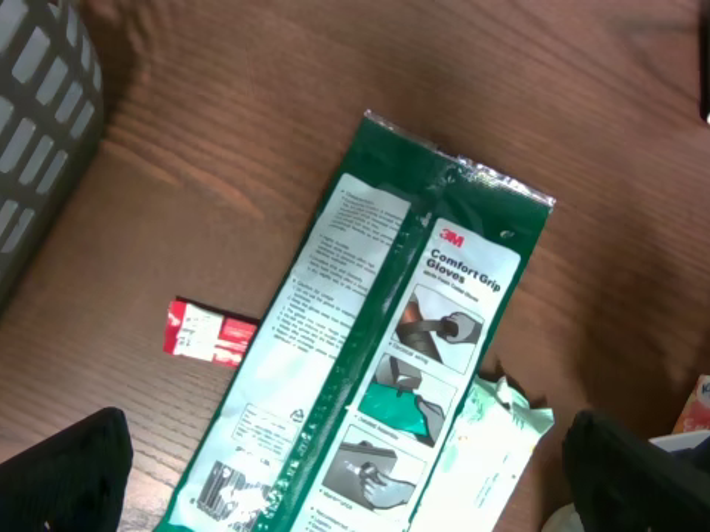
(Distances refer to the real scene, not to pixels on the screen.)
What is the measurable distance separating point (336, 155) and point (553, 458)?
0.26 metres

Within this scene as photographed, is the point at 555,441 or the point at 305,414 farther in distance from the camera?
the point at 555,441

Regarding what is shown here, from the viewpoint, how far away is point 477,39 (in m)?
0.36

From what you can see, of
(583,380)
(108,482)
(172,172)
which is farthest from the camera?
(583,380)

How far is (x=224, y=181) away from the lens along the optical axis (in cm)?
32.0

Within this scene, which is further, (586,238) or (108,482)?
(586,238)

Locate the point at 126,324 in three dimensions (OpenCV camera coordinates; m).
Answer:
(-0.145, 0.037, 0.300)

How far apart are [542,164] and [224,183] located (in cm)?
22.9

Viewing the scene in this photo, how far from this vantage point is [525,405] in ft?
1.04

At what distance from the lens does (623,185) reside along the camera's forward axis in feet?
1.19

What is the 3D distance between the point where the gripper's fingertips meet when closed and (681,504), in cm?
5.6

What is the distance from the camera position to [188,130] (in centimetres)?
32.0

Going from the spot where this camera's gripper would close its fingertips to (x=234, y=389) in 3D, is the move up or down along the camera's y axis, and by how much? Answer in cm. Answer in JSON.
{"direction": "down", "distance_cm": 4.1}

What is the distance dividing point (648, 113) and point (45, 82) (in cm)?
40.3

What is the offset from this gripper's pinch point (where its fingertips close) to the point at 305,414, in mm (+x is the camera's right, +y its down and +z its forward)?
(-27, 55, 192)

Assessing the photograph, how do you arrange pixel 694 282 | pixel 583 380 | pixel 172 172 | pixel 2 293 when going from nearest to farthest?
pixel 2 293, pixel 172 172, pixel 583 380, pixel 694 282

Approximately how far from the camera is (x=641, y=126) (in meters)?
0.37

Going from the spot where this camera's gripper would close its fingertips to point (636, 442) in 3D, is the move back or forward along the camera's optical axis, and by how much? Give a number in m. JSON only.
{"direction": "back", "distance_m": 0.018}

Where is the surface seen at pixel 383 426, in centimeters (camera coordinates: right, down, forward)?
(1.7, 9.6, 28.6)

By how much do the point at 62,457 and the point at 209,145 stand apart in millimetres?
275

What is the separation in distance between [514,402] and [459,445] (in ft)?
0.15

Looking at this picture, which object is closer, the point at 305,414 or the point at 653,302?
the point at 305,414

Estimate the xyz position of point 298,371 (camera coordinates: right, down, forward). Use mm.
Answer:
(-35, 64, 291)

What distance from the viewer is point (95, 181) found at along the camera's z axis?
30.8 centimetres

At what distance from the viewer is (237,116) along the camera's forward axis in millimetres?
326

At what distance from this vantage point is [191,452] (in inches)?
11.66

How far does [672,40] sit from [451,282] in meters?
0.28
